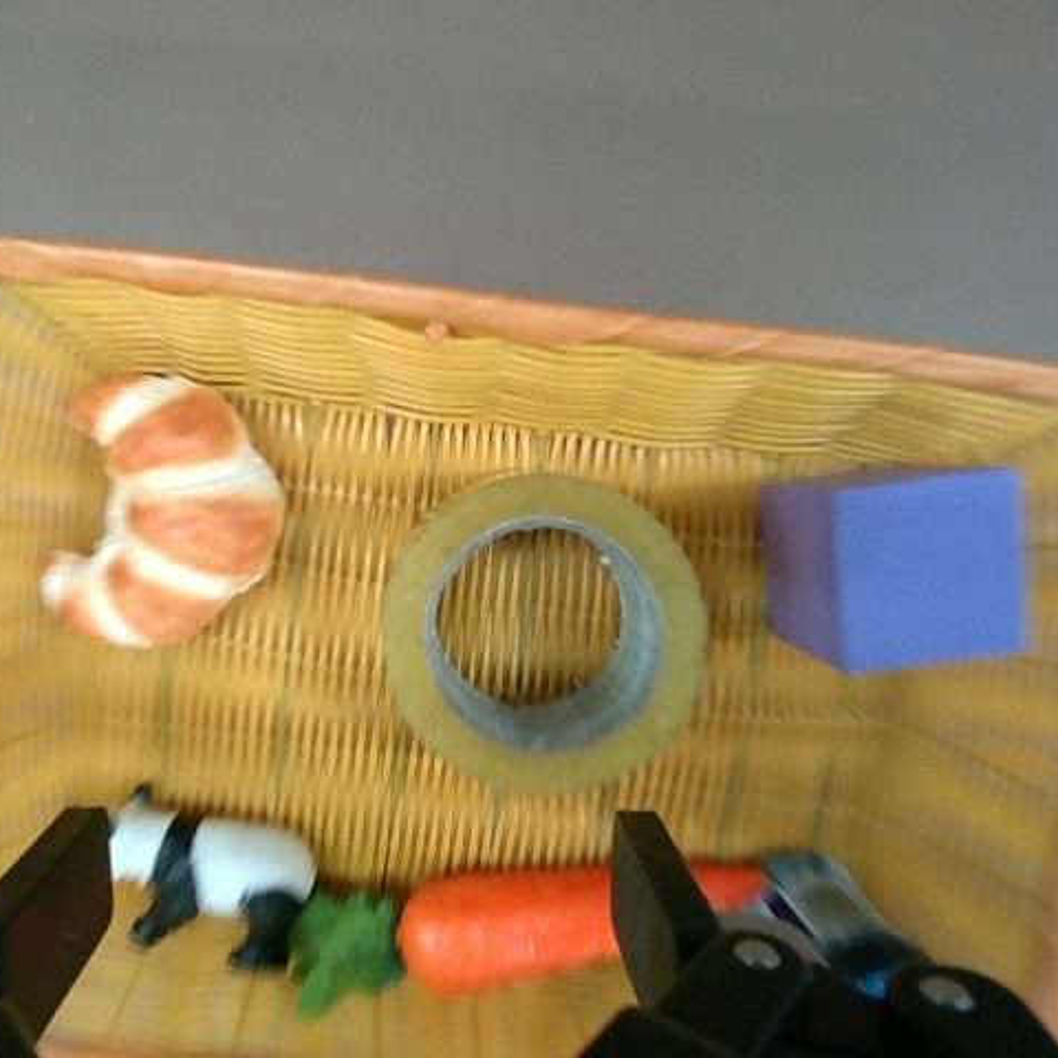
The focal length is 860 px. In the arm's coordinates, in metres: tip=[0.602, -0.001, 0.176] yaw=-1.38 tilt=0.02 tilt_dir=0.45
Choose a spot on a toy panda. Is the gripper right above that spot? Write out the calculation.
Toy panda: at (206, 865)
Where the gripper would land: (388, 693)
Offset right in the image: about -0.072 m
Offset up in the image: about -0.070 m
Image right, in the arm's axes = (cos(yaw), sin(yaw)) = (cos(-1.38), sin(-1.38)) = (0.190, -0.982)
Image up, in the arm's axes = (-sin(yaw), cos(yaw)) = (0.982, 0.190)
Move = offset right * image right + offset up * image up = -0.072 * (0.190, -0.982) + (-0.070) * (0.982, 0.190) = (-0.082, 0.057) m
Target = tip + move = (0.602, -0.001) + (-0.082, 0.057) = (0.520, 0.056) m
Length of the move = sqrt((-0.082)^2 + 0.057^2) = 0.100 m
Lined up (within 0.02 m)? 0.100 >= 0.02, so no
